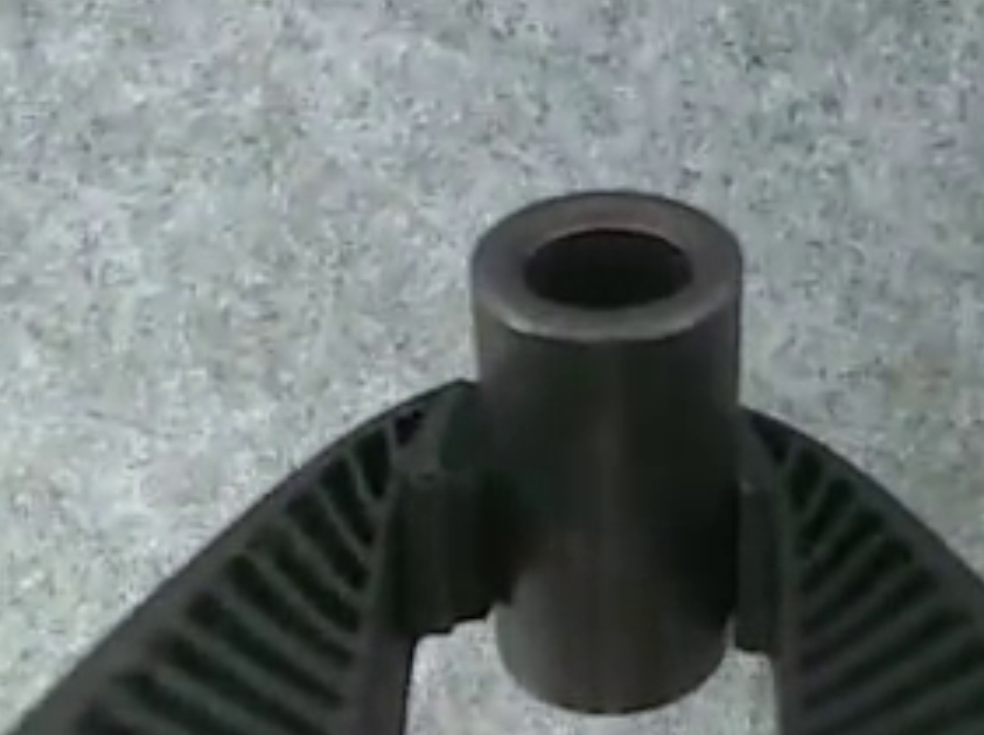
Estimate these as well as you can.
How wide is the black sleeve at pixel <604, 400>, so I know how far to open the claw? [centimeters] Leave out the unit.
1.9

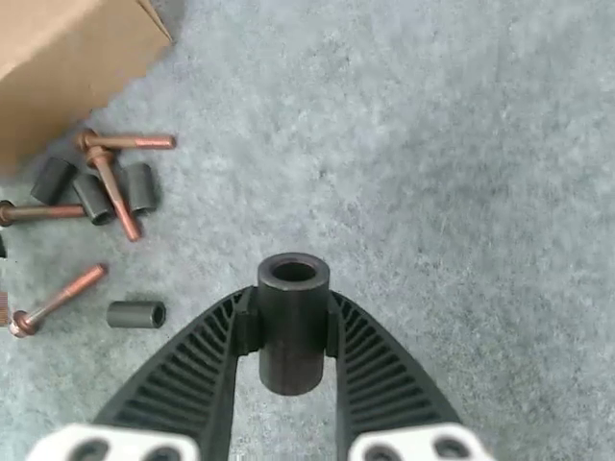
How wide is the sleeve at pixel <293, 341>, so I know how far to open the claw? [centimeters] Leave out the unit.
2.0

